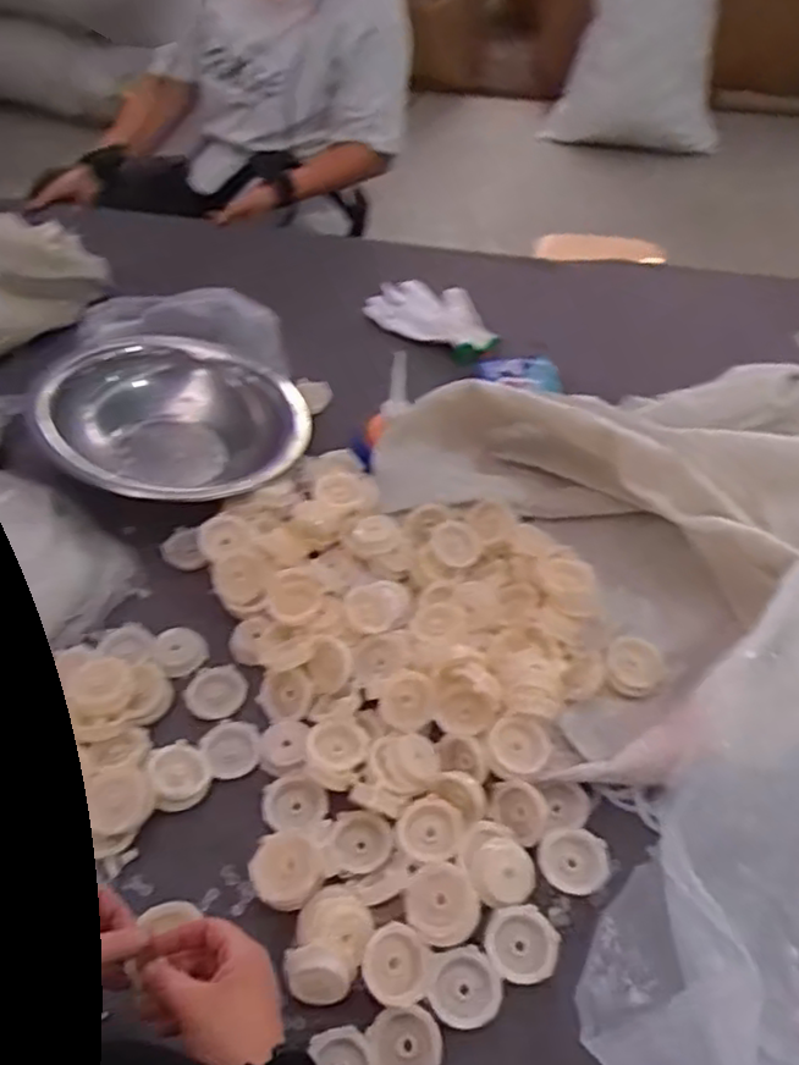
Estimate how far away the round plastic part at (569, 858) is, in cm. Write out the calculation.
Opposite edges: (537, 862), (610, 862)
Actual span ≈ 6.2 cm
Span in the image = 610 - 537 = 73 px
Focal length ≈ 810 px
Distance = focal length * actual span / span in the image = 810 * 6.2 / 73 = 68.8 cm
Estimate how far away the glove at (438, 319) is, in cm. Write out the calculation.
Opposite edges: (370, 297), (497, 343)
Actual span ≈ 19.7 cm
Span in the image = sqrt((497 - 370)^2 + (343 - 297)^2) = 135 px
Distance = focal length * actual span / span in the image = 810 * 19.7 / 135 = 118.2 cm
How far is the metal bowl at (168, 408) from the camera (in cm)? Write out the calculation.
Opposite edges: (26, 415), (311, 415)
Actual span ≈ 34.2 cm
Span in the image = 311 - 26 = 285 px
Distance = focal length * actual span / span in the image = 810 * 34.2 / 285 = 97.2 cm
